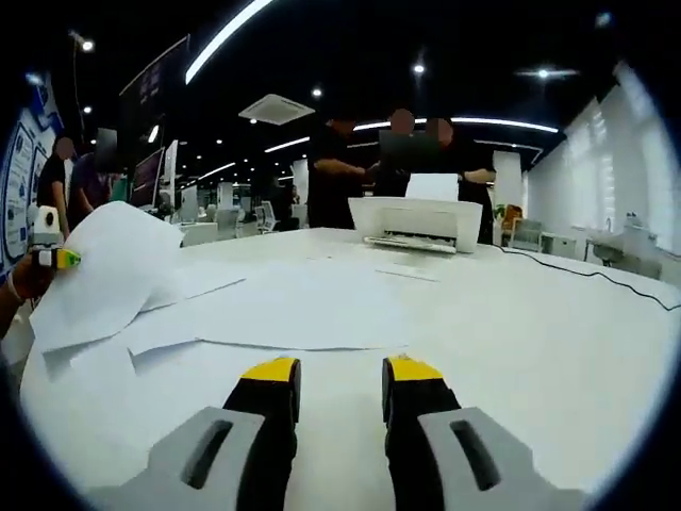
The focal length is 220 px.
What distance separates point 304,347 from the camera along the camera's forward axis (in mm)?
172

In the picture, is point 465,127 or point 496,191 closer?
point 465,127

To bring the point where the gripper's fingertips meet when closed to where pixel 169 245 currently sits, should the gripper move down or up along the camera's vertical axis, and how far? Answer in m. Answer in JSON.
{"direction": "up", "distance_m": 0.075}

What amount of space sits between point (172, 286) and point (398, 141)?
1167 millimetres

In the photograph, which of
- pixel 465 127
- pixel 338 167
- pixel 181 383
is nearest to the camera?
pixel 181 383

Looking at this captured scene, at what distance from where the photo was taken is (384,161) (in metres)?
1.117

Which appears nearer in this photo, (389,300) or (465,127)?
(389,300)

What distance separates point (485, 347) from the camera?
15.5cm

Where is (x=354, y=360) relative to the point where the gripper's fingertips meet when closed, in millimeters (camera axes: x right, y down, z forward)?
(-1, 21, 29)

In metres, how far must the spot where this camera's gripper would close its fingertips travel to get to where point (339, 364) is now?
0.035

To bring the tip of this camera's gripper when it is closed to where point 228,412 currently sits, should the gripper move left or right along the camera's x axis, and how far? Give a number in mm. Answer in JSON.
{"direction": "left", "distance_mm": 47}

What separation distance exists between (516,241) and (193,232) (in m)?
3.590

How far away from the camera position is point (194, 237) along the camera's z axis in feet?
5.801

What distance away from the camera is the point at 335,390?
4.93 inches

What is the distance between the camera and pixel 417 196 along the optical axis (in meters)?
0.870

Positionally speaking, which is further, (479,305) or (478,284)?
(478,284)

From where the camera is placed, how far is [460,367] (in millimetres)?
136

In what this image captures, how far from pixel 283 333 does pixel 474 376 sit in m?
0.163

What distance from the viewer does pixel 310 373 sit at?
141mm

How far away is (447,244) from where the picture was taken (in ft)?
2.046

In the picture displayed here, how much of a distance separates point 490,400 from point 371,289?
0.223 metres

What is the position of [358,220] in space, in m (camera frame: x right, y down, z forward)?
(0.059, -0.128, 0.746)

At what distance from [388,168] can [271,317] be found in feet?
3.683

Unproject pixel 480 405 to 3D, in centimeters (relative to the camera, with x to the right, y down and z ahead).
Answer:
(8.7, 9.1, 9.7)

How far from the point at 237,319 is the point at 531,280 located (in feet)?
1.607

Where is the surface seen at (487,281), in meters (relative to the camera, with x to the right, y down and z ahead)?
(0.255, 0.039, 0.328)

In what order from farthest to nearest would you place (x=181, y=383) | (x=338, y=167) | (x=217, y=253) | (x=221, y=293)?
(x=338, y=167), (x=217, y=253), (x=221, y=293), (x=181, y=383)
